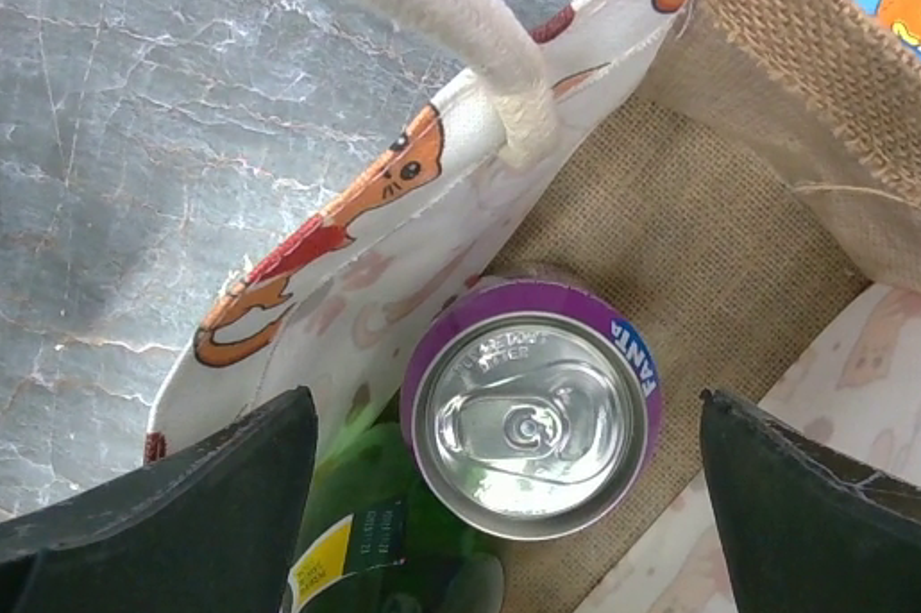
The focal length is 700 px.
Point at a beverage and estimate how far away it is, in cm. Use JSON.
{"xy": [528, 395], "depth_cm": 15.8}
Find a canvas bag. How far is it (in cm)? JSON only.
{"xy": [775, 99], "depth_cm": 14.6}
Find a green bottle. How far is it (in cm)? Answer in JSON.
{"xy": [394, 596], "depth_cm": 16.2}
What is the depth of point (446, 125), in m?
0.120
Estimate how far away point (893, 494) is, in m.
0.092
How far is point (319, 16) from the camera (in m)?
0.256
